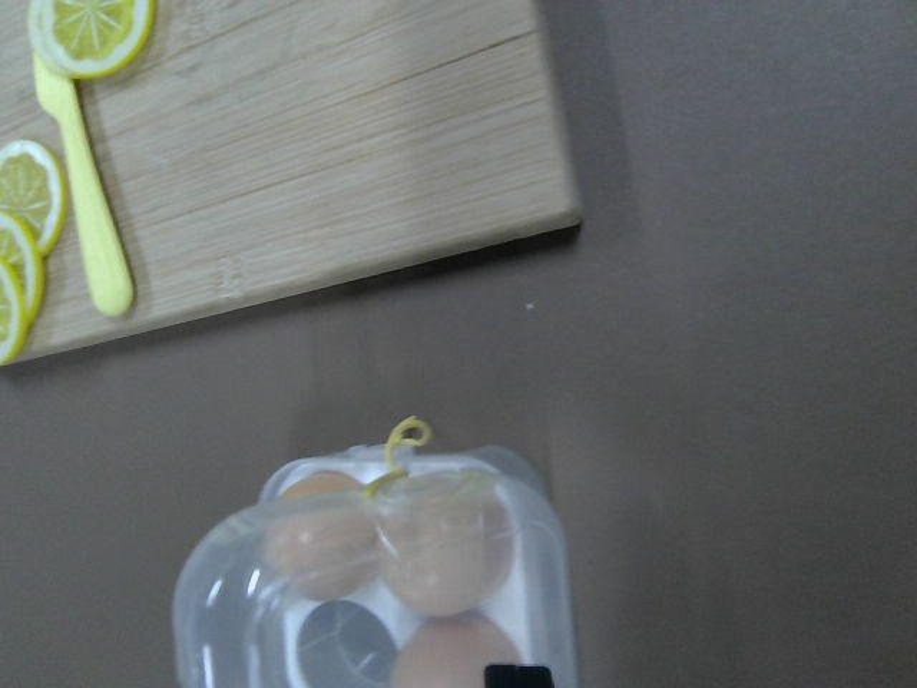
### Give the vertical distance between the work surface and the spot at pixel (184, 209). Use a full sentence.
Measured up from the work surface, the spot at pixel (184, 209) is at 1.7 centimetres.

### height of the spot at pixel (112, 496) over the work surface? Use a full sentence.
Relative to the work surface, the height of the spot at pixel (112, 496) is 0.0 centimetres.

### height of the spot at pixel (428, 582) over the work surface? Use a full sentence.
Relative to the work surface, the height of the spot at pixel (428, 582) is 5.2 centimetres.

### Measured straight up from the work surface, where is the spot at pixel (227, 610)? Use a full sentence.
Measured up from the work surface, the spot at pixel (227, 610) is at 6.2 centimetres.

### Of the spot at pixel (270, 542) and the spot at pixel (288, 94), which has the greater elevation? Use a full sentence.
The one that's higher is the spot at pixel (270, 542).

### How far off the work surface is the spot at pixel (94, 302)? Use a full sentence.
Measured up from the work surface, the spot at pixel (94, 302) is at 1.7 centimetres.

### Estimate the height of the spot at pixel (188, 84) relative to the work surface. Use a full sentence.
Relative to the work surface, the height of the spot at pixel (188, 84) is 1.7 centimetres.

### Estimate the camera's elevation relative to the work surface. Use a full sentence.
The lens's height over the work surface is 23.3 centimetres.

